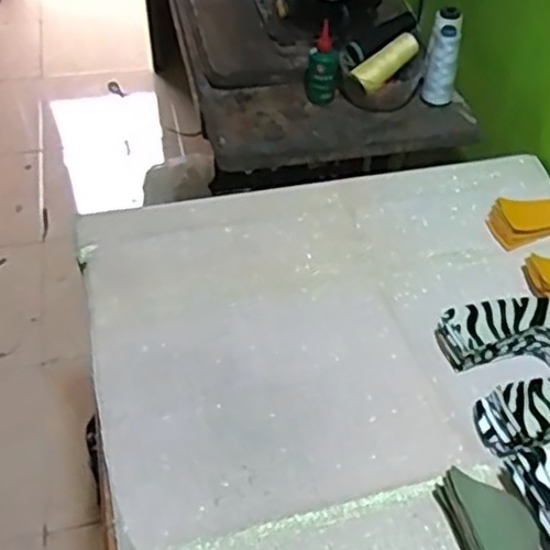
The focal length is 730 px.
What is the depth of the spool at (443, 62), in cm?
107.4
